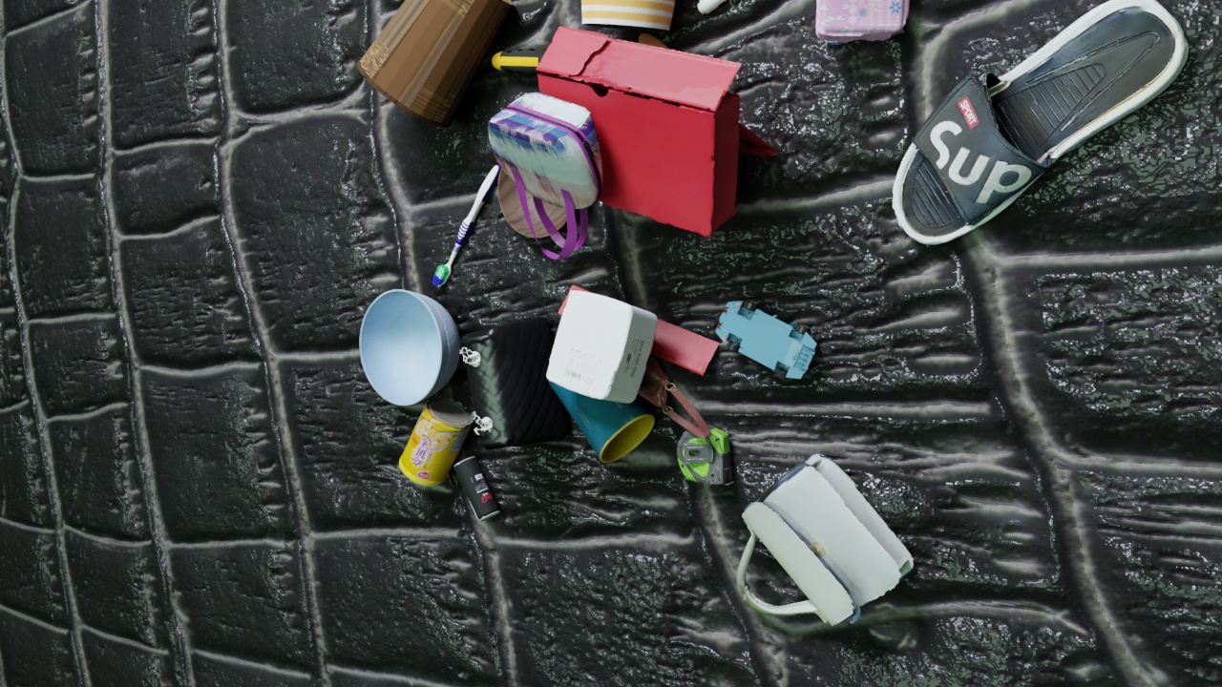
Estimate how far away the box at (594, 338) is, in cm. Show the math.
Opposite edges: (615, 299), (586, 396)
Physical size parallel to the image plane ≈ 11.2 cm
Size in pixels = √((615 - 586)² + (396 - 299)²) = 101 px
Focal length ≈ 880 px
Depth = focal length · physical size / size in pixels = 880 · 11.2 / 101 = 97.6 cm
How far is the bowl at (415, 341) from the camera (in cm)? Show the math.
Opposite edges: (405, 289), (405, 406)
Physical size parallel to the image plane ≈ 15.5 cm
Size in pixels = 406 - 289 = 117 px
Depth = focal length · physical size / size in pixels = 880 · 15.5 / 117 = 116.6 cm
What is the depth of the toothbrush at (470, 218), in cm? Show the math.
Opposite edges: (497, 165), (435, 287)
Physical size parallel to the image plane ≈ 17.7 cm
Size in pixels = √((497 - 435)² + (287 - 165)²) = 137 px
Depth = focal length · physical size / size in pixels = 880 · 17.7 / 137 = 113.7 cm
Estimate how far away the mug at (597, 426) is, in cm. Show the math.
Opposite edges: (551, 382), (605, 462)
Physical size parallel to the image plane ≈ 11.2 cm
Size in pixels = √((605 - 551)² + (462 - 382)²) = 97 px
Depth = focal length · physical size / size in pixels = 880 · 11.2 / 97 = 101.6 cm
